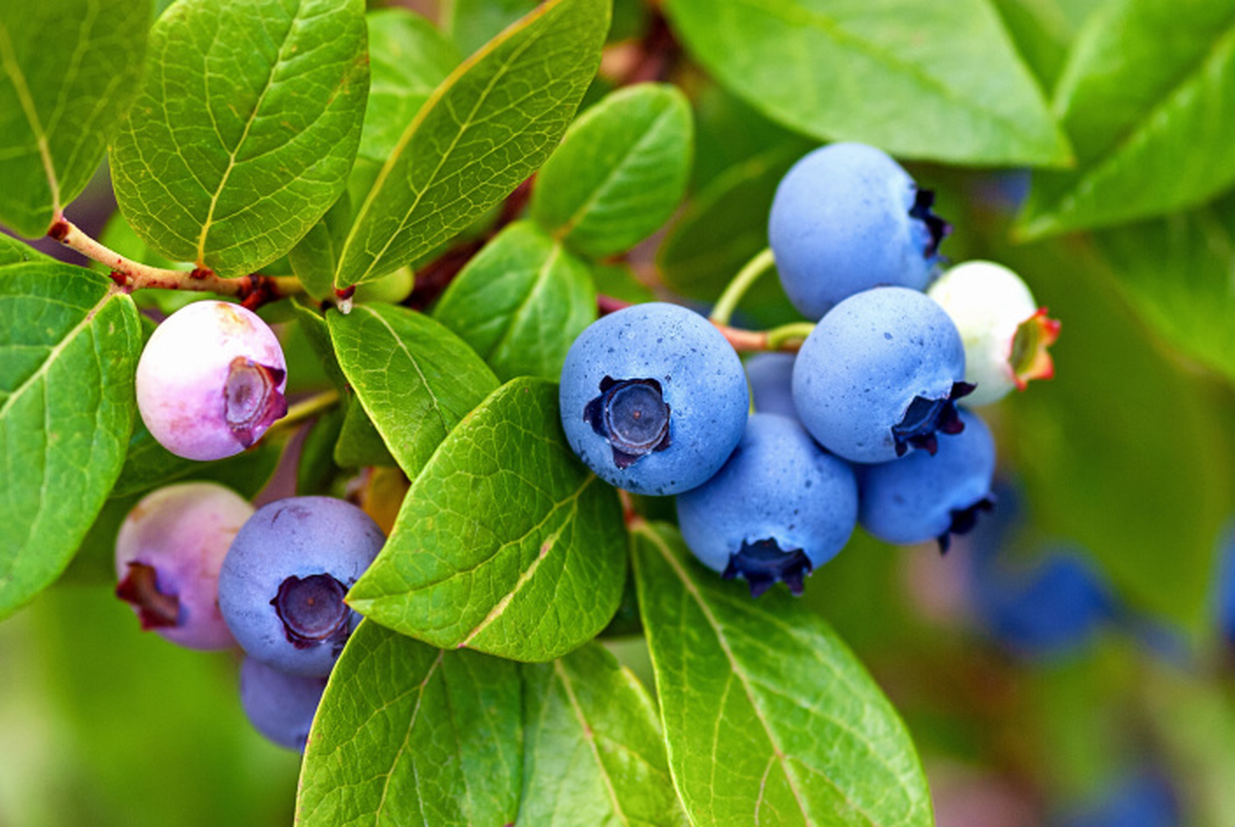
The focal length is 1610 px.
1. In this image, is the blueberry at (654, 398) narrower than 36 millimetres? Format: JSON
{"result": true}
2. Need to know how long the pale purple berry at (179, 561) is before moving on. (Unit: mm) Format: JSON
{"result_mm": 14}
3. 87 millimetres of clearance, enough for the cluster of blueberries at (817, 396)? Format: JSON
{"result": true}
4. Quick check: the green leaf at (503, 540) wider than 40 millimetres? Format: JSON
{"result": false}
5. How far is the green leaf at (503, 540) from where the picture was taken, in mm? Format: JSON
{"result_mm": 121}
